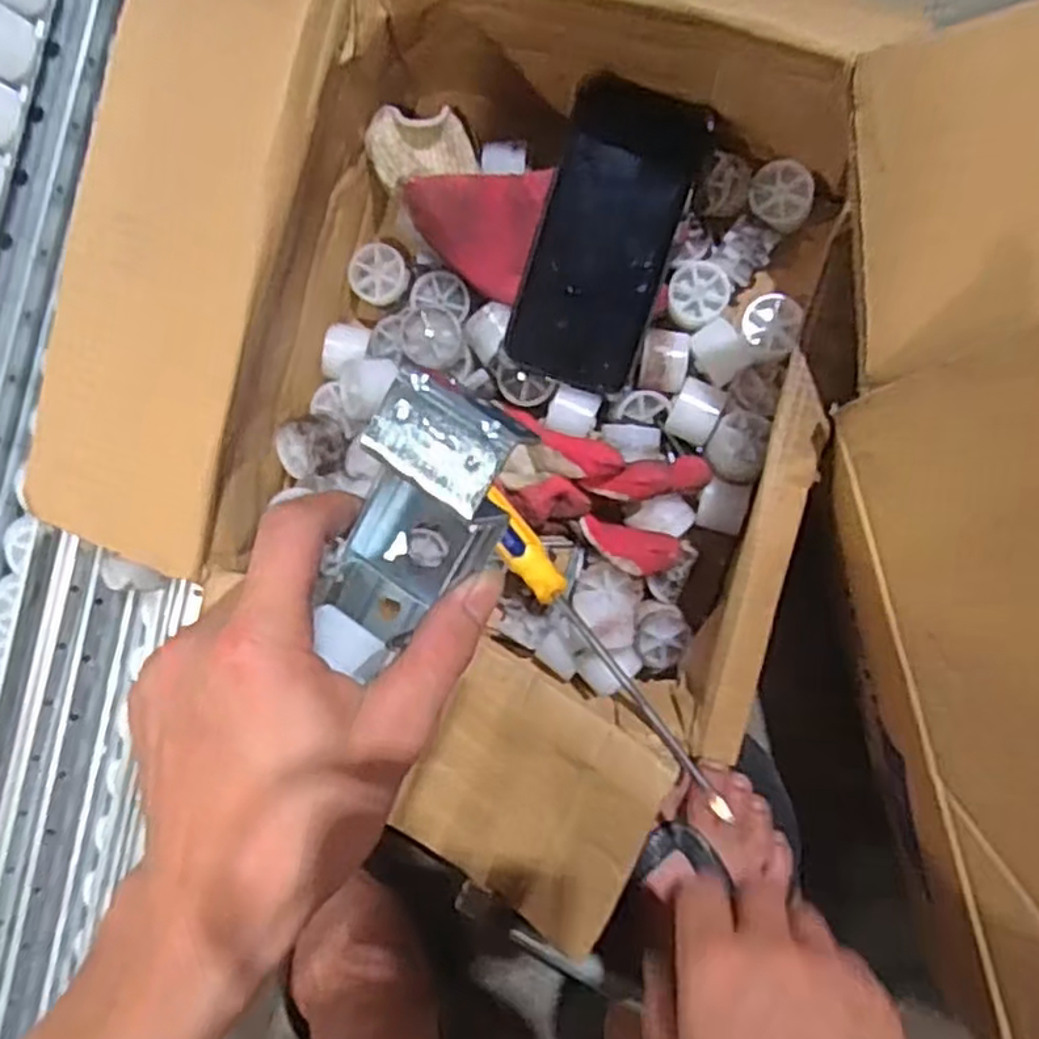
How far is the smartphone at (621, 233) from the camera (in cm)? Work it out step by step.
Edge pixels: (657, 91), (555, 381)
Physical span parallel to the image plane ≈ 17.2 cm
Span in pixels = √((657 − 555)² + (381 − 91)²) = 307 px
Focal length ≈ 840 px
Distance = focal length × physical span / span in pixels = 840 × 17.2 / 307 = 47.1 cm
